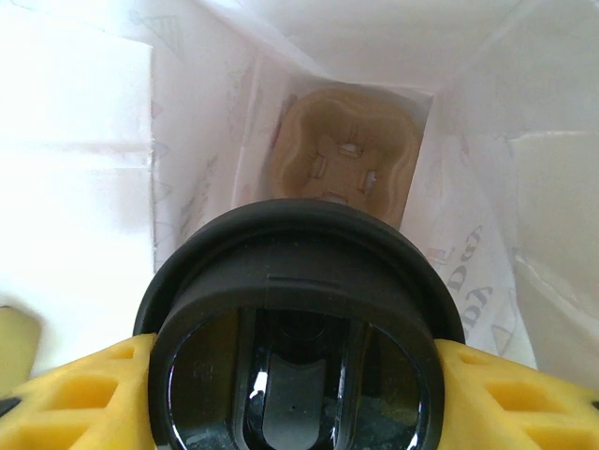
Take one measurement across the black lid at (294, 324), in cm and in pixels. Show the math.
True size ≈ 8.1 cm
Edges: (136, 324), (460, 324)
Size in the image = 460 - 136 = 324 px
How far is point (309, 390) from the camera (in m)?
0.082
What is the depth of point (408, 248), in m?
0.086
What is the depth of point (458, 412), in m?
0.072
